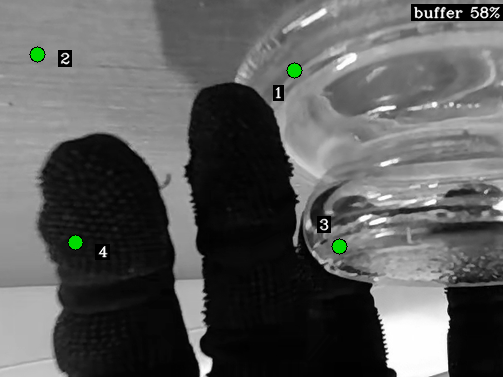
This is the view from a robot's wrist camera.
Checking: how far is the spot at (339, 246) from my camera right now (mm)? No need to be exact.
97
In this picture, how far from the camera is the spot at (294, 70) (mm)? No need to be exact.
96
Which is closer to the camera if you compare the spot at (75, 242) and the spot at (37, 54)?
spot at (75, 242)
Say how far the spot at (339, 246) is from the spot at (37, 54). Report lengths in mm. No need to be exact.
79
